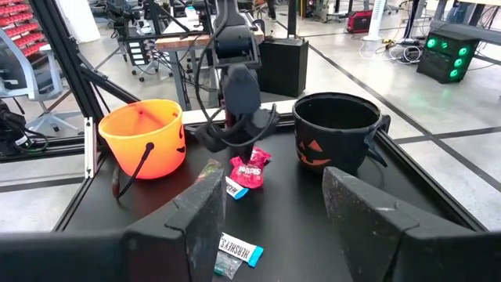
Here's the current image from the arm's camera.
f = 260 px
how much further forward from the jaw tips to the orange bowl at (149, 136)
Roughly 15 in ahead of the tips.
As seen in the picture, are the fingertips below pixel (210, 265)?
No.
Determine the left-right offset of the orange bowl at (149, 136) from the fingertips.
Around 8 in to the left.
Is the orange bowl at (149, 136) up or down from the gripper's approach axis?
It's down in the gripper's frame.
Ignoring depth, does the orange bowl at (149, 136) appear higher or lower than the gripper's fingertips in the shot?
The orange bowl at (149, 136) is higher in the shot.
